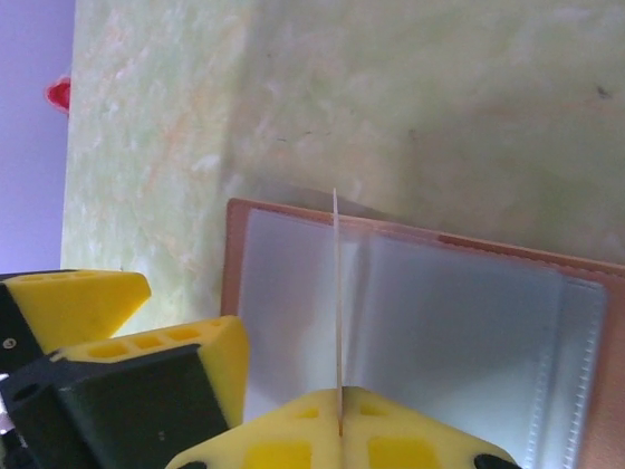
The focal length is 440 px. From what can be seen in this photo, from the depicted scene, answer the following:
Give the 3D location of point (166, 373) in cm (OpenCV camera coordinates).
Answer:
(-4.1, 3.9, 12.3)

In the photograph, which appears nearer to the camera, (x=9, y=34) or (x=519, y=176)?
(x=519, y=176)

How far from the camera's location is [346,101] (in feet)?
0.519

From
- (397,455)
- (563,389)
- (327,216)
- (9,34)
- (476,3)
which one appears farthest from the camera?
(9,34)

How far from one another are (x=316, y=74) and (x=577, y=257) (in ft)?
0.379

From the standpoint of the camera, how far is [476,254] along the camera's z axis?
120mm

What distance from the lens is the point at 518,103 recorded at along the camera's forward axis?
111 mm

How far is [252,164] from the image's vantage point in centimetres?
20.3

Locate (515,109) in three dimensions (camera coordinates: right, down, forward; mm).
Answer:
(53, -33, 112)

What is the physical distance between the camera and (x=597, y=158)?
97mm

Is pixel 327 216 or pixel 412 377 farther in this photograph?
pixel 327 216

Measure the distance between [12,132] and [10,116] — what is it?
0.017 meters

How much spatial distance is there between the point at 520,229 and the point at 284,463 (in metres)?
0.081

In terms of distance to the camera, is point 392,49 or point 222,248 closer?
point 392,49

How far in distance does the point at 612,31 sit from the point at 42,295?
0.237 m

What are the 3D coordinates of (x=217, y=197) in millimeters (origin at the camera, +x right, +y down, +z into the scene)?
(-49, -19, 227)

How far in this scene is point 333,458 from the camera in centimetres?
6.3

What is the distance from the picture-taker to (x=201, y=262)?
0.239m

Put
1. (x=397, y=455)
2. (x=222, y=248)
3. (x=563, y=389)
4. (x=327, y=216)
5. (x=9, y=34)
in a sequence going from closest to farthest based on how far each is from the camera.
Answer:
(x=397, y=455) → (x=563, y=389) → (x=327, y=216) → (x=222, y=248) → (x=9, y=34)

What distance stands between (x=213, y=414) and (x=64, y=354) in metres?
0.047

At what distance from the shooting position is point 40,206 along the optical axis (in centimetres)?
52.3

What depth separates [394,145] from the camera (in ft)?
0.465

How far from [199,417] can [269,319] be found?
65mm
